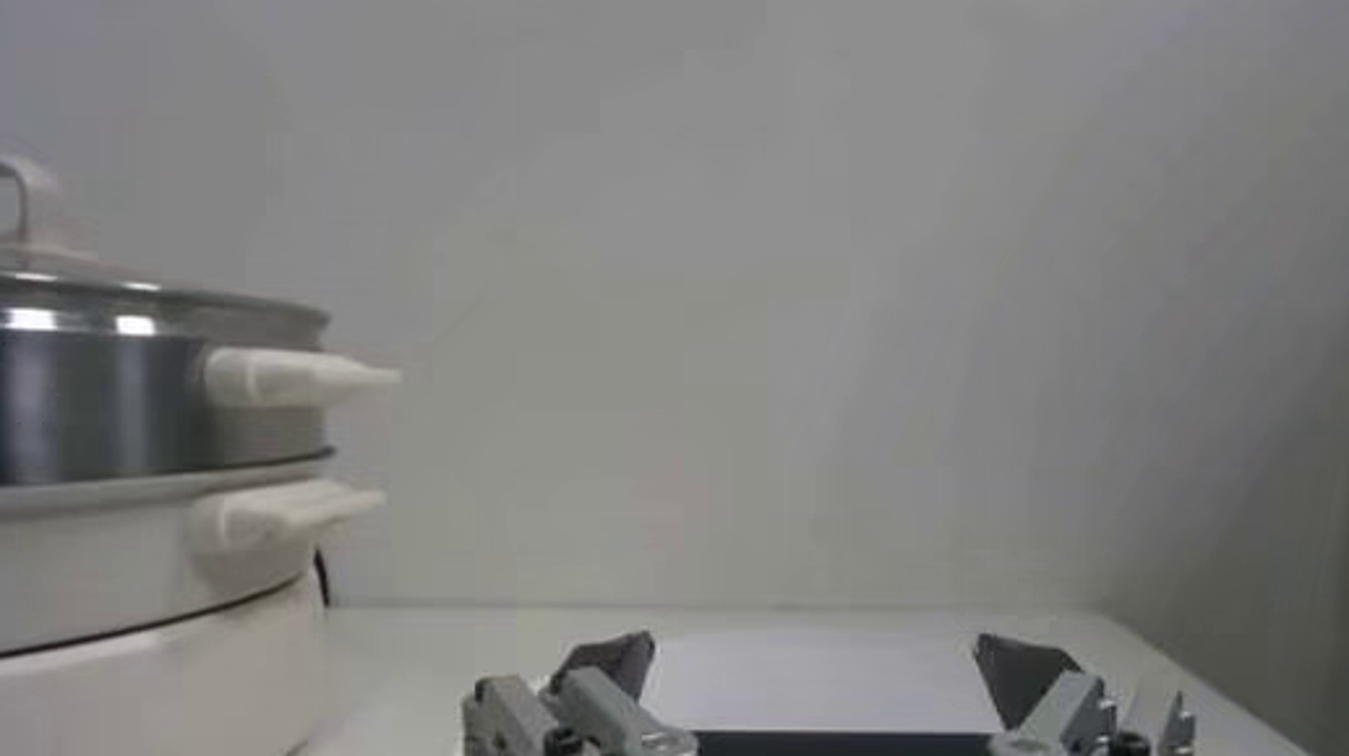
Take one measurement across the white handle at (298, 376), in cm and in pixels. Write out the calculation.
True span ≈ 9.2 cm
Opposite edges: (204, 376), (397, 376)
Apparent span = 397 − 204 = 193 px
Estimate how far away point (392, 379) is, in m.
0.430
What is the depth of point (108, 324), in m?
0.317
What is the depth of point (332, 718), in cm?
47.6
